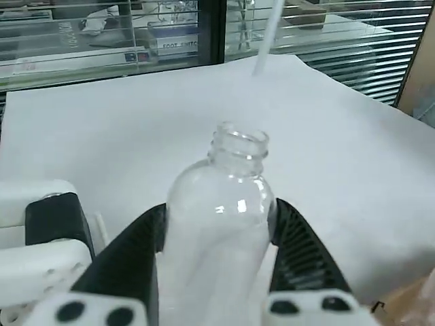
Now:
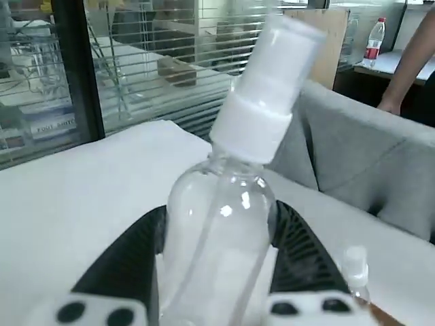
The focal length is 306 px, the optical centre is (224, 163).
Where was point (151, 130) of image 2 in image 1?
[269, 64]
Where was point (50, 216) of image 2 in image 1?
[166, 120]
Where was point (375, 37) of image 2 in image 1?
out of view
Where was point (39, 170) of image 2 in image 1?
[160, 82]
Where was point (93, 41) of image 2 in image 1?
out of view
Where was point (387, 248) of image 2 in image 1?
out of view
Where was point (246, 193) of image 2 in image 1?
moved
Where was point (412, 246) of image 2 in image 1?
out of view
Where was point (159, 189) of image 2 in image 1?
[273, 116]
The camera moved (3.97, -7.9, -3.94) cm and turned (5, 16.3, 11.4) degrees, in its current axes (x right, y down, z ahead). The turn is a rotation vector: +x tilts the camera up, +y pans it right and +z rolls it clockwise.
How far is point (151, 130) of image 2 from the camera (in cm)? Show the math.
Match in image 1: (269, 64)
Lens distortion: small
Corrected for the turn = (269, 64) rotated by (-5, -16.3, -11.4) degrees = (164, 94)
Shift in y = 94 - 130 = -36 px
Pixels from centre = 94 - 163 = -69 px
Depth = (focal length × move down - pixels from centre × move ahead) / shift = (306 × (-7.9) - (-69) × (-3.94)) / (-36) = (-2417.4 - 271.86) / (-36) = -2689.26 / (-36) = 74.7 cm
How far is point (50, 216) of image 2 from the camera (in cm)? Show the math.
Match in image 1: (166, 120)
Lens distortion: small
Corrected for the turn = (166, 120) rotated by (-5, -16.3, -11.4) degrees = (64, 167)
Shift in y = 167 - 216 = -49 px
Pixels from centre = 167 - 163 = 4 px
Depth = (focal length × move down - pixels from centre × move ahead) / shift = (306 × (-7.9) - 4 × (-3.94)) / (-49) = (-2417.4 - (-15.76)) / (-49) = -2401.64 / (-49) = 49.0 cm
